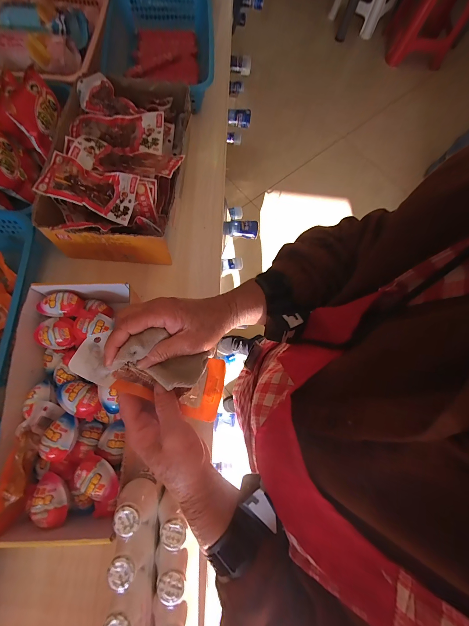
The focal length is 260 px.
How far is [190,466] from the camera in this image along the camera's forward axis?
0.259m

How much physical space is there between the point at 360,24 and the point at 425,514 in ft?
8.469

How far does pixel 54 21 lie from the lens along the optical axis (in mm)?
539

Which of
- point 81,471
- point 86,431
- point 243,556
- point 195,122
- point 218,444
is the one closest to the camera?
point 243,556

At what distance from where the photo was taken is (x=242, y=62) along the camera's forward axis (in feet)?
3.328

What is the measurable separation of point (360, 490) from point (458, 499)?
0.051 metres

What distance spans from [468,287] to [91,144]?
22.89 inches

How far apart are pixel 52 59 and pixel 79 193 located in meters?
0.353

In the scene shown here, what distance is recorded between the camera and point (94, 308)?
0.449 metres

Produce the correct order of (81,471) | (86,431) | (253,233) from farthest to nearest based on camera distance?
(253,233)
(86,431)
(81,471)

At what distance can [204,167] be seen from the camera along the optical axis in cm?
64.6

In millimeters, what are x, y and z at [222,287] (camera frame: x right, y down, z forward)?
(-70, -137, 1416)

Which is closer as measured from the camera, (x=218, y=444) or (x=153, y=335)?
(x=153, y=335)

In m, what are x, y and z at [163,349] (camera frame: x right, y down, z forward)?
(-0.080, 0.041, 0.281)

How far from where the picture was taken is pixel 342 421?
0.690 feet

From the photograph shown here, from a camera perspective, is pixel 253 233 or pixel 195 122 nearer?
pixel 195 122

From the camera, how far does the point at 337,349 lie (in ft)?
0.804

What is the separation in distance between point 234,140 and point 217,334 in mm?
1379

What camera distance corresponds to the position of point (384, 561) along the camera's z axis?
0.521ft

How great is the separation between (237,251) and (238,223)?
0.498 m

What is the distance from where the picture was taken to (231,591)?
24.2 centimetres

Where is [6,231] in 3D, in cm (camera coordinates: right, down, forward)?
(-43.7, -15.4, 46.9)

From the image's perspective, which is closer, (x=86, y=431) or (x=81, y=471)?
(x=81, y=471)
